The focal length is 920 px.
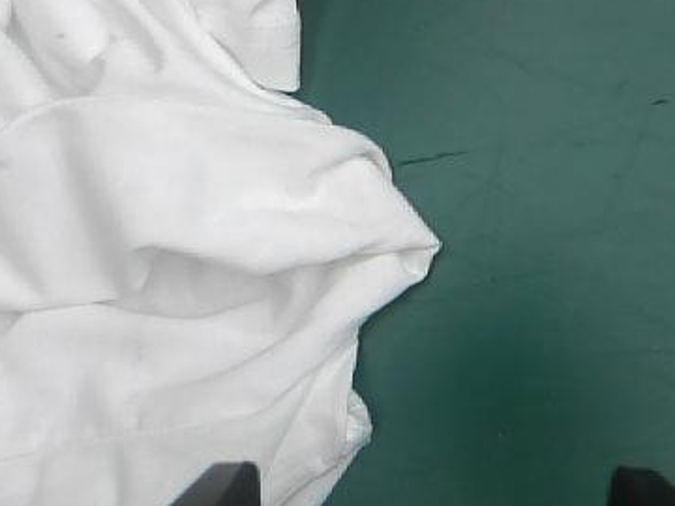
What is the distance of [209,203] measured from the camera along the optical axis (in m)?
0.275

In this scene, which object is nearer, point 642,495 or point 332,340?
point 642,495

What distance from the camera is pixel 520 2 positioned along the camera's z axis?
0.288m

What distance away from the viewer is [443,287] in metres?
0.288

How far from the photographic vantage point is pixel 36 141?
0.281 metres

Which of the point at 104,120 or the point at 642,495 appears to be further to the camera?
the point at 104,120

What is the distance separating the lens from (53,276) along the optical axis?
0.958ft

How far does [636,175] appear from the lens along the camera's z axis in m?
0.279

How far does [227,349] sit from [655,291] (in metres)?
0.133

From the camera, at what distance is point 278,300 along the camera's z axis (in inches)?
11.49

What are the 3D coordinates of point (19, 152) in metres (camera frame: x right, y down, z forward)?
(-0.091, -0.029, 0.281)

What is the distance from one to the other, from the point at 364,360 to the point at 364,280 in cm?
2.7

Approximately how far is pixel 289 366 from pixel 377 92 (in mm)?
90

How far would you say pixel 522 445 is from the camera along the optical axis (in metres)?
0.281

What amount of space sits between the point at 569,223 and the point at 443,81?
0.195 feet

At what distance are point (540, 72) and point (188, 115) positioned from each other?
0.359 ft

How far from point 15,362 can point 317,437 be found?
97 millimetres

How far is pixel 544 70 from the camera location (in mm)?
286

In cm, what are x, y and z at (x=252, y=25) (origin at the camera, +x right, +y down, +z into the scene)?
(-2.6, -7.1, 29.7)

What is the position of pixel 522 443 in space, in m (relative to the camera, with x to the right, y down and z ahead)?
(0.057, 0.059, 0.281)
